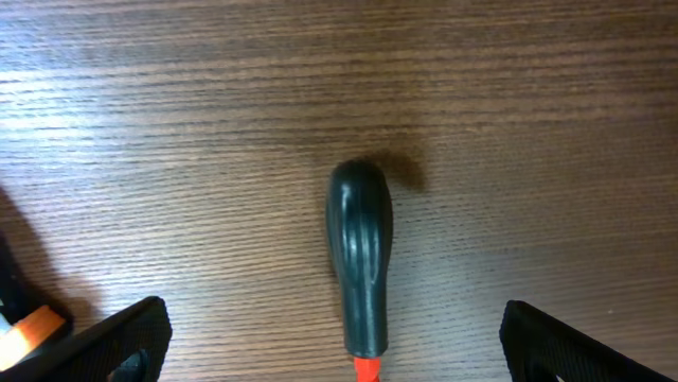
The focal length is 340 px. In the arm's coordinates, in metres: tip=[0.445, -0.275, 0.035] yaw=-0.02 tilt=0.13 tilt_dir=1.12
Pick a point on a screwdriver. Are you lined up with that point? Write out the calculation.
Screwdriver: at (358, 212)
Where the gripper would land: (331, 265)
Error right in the picture: about 0.010 m
Error up in the picture: about 0.021 m
Picture right, in the arm's axes = (cos(yaw), sin(yaw)) = (cos(-0.02), sin(-0.02)) = (1.000, -0.020)
Picture up, in the arm's axes = (-sin(yaw), cos(yaw)) = (0.020, 1.000)
Move = error right * picture right + error up * picture up = 0.010 * (1.000, -0.020) + 0.021 * (0.020, 1.000) = (0.010, 0.021) m
Goal = tip + move = (0.445, -0.275) + (0.010, 0.021) = (0.455, -0.254) m
Length of the move = sqrt(0.010^2 + 0.021^2) = 0.023 m
Lined up (within 0.02 m)? 0.023 >= 0.02, so no
